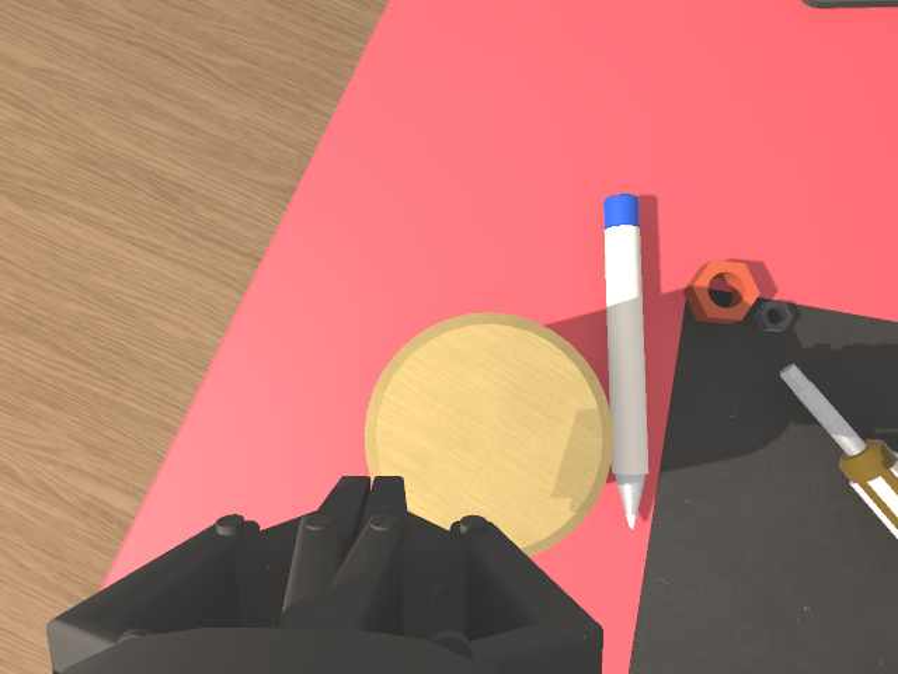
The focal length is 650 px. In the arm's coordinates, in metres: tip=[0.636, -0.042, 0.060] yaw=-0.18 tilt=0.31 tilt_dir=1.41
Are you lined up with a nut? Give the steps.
Nut: pixel (737, 285)
Where the gripper would land: (398, 495)
Offset right in the image ~ 0.143 m
Offset up in the image ~ 0.079 m
Image right, in the arm's axes = (cos(yaw), sin(yaw)) = (cos(-0.18), sin(-0.18)) = (0.984, -0.179)
Image up, in the arm's axes = (-sin(yaw), cos(yaw)) = (0.179, 0.984)
Move = offset right * image right + offset up * image up = 0.143 * (0.984, -0.179) + 0.079 * (0.179, 0.984) = (0.155, 0.052) m
Goal = tip + move = (0.636, -0.042) + (0.155, 0.052) = (0.791, 0.010) m
Distance to move = sqrt(0.155**2 + 0.052**2) = 0.163 m
Lined up (within 0.02 m)? 0.163 >= 0.02, so no
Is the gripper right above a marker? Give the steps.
Marker: pixel (626, 348)
Where the gripper would land: (398, 495)
Offset right in the image ~ 0.091 m
Offset up in the image ~ 0.050 m
Image right, in the arm's axes = (cos(yaw), sin(yaw)) = (cos(-0.18), sin(-0.18)) = (0.984, -0.179)
Image up, in the arm's axes = (-sin(yaw), cos(yaw)) = (0.179, 0.984)
Move = offset right * image right + offset up * image up = 0.091 * (0.984, -0.179) + 0.050 * (0.179, 0.984) = (0.098, 0.033) m
Goal = tip + move = (0.636, -0.042) + (0.098, 0.033) = (0.734, -0.009) m
Distance to move = sqrt(0.098**2 + 0.033**2) = 0.103 m
Lined up (within 0.02 m)? 0.103 >= 0.02, so no
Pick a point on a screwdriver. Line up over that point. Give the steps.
Screwdriver: pixel (858, 455)
Where the gripper would land: (398, 495)
Offset right in the image ~ 0.186 m
Offset up in the image ~ 0.003 m
Image right, in the arm's axes = (cos(yaw), sin(yaw)) = (cos(-0.18), sin(-0.18)) = (0.984, -0.179)
Image up, in the arm's axes = (-sin(yaw), cos(yaw)) = (0.179, 0.984)
Move = offset right * image right + offset up * image up = 0.186 * (0.984, -0.179) + 0.003 * (0.179, 0.984) = (0.184, -0.030) m
Goal = tip + move = (0.636, -0.042) + (0.184, -0.030) = (0.820, -0.072) m
Distance to move = sqrt(0.184**2 + (-0.030)**2) = 0.186 m
Lined up before moving (within 0.02 m)? 0.186 >= 0.02, so no
